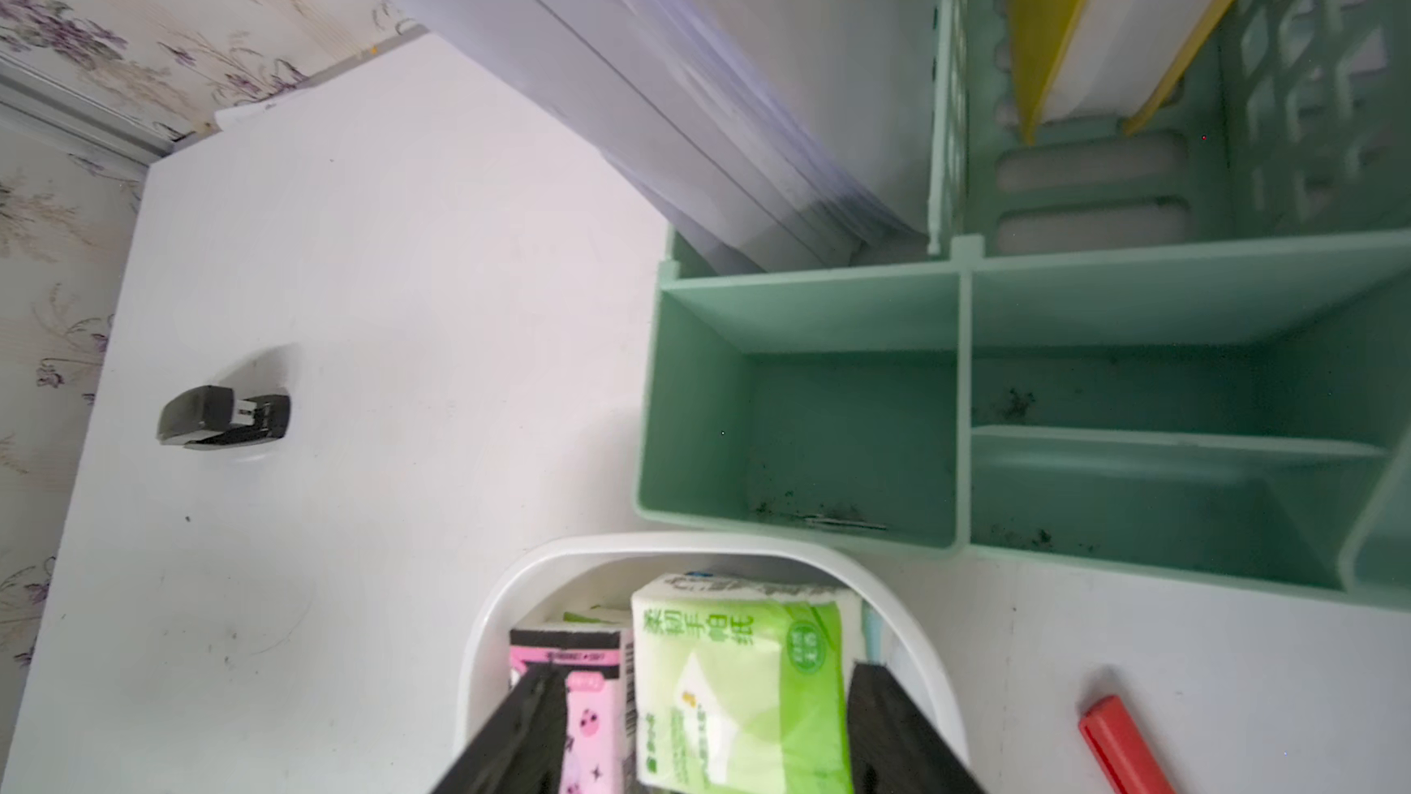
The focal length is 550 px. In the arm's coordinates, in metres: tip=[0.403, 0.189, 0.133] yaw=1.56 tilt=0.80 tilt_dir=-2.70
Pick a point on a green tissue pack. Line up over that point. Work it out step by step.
Green tissue pack: pixel (744, 701)
Going straight down, the gripper lands at: (786, 636)
Gap right in the image ≈ -0.013 m
Gap up in the image ≈ -0.017 m
Image right, in the arm's axes = (cos(yaw), sin(yaw)) = (cos(1.56), sin(1.56)) = (0.011, 1.000)
Image up, in the arm's axes = (-sin(yaw), cos(yaw)) = (-1.000, 0.011)
Move = gap right × image right + gap up × image up = -0.013 × (0.011, 1.000) + (-0.017) × (-1.000, 0.011) = (0.017, -0.013) m
Target = tip + move = (0.403, 0.189) + (0.017, -0.013) = (0.420, 0.176) m
Length of the move = √(0.017² + (-0.013)²) = 0.021 m
Already lined up (within 0.02 m)? 0.021 ≥ 0.02, so no
